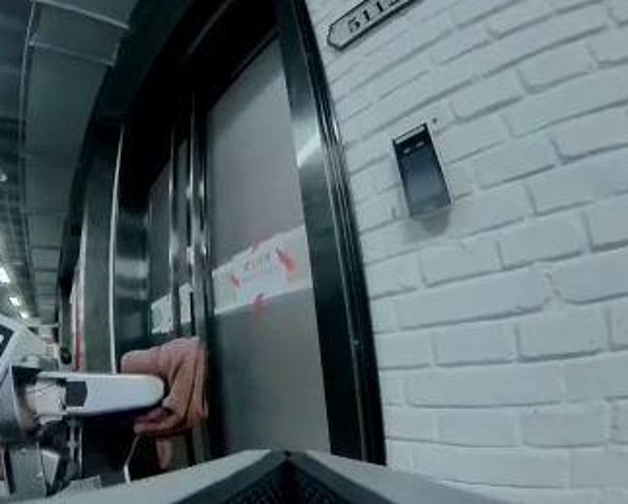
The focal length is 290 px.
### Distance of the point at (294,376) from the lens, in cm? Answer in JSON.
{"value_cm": 86}

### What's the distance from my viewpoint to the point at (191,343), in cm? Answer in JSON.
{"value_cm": 22}

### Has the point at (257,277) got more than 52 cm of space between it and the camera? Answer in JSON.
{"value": true}

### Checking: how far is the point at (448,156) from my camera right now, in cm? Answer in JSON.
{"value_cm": 47}

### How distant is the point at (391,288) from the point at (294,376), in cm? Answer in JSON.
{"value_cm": 52}

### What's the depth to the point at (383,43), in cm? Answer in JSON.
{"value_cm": 59}

